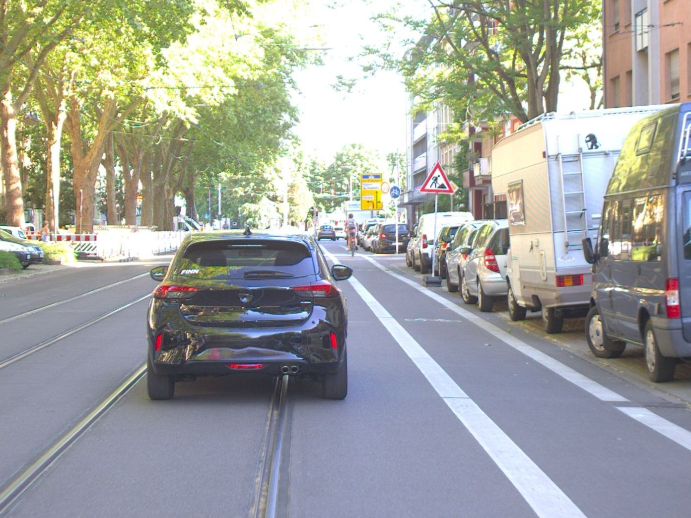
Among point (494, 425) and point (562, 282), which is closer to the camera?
point (494, 425)

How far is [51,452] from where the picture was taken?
11254mm

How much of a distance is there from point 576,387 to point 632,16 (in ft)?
140

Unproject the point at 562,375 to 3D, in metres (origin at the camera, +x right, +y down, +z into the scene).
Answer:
(2.23, 1.19, 17.51)

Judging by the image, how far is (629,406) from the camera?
14839 millimetres

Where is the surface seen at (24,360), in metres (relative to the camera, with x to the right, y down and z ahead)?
(-3.58, 1.13, 18.89)

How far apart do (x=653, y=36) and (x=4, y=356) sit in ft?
117

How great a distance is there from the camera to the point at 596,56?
6720 centimetres

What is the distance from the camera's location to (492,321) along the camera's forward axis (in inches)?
1032

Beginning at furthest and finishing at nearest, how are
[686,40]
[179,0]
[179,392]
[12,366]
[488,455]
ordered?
[179,0] > [686,40] > [12,366] > [179,392] > [488,455]

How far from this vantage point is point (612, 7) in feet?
216

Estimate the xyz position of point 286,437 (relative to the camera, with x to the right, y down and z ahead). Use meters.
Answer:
(-0.42, 1.27, 12.23)

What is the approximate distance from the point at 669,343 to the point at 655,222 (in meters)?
1.22

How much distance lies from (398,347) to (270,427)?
8252 mm

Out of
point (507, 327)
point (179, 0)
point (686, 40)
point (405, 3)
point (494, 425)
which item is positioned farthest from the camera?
point (405, 3)

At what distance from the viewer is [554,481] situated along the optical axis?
1013 centimetres

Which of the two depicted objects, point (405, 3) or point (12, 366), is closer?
point (12, 366)

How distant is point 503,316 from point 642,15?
29159 millimetres

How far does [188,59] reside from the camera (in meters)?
71.8

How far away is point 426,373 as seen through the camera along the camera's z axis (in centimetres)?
1732

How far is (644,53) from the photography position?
54.1m

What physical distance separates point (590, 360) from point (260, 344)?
7060 mm
